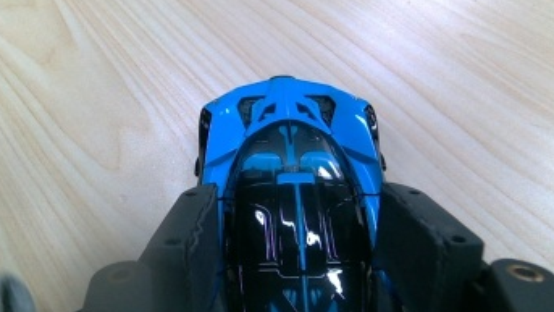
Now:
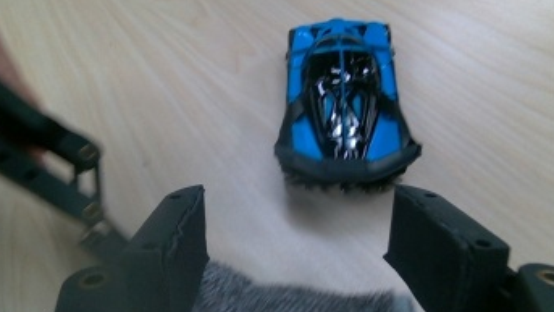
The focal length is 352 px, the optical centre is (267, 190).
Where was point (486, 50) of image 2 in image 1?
[508, 135]
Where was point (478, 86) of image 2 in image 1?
[507, 206]
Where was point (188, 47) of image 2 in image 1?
[34, 110]
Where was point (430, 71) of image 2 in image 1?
[432, 175]
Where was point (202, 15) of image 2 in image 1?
[65, 44]
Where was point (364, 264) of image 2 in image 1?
out of view
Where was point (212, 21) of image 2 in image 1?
[80, 57]
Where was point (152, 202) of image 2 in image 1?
out of view
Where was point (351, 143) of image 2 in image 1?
out of view
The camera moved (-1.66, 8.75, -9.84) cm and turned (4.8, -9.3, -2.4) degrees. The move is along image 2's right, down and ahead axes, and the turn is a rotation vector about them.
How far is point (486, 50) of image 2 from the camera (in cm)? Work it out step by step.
In image 1: (508, 135)
Lens distortion: small
With the camera's turn undone = (508, 135) rotated by (-4.8, 9.3, 2.4) degrees = (602, 172)
Shift in y = 172 - 50 = 122 px
Pixels from centre = 172 - 190 = -18 px
Depth = (focal length * move down - pixels from centre * move ahead) / shift = (352 * 8.75 - (-18) * (-9.84)) / 122 = (3080 - 177.12) / 122 = 2902.88 / 122 = 23.8 cm
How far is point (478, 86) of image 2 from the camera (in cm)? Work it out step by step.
In image 1: (507, 206)
Lens distortion: small
With the camera's turn undone = (507, 206) rotated by (-4.8, 9.3, 2.4) degrees = (603, 253)
Shift in y = 253 - 86 = 167 px
Pixels from centre = 253 - 190 = 63 px
Depth = (focal length * move down - pixels from centre * move ahead) / shift = (352 * 8.75 - 63 * (-9.84)) / 167 = (3080 - (-619.92)) / 167 = 3699.92 / 167 = 22.2 cm
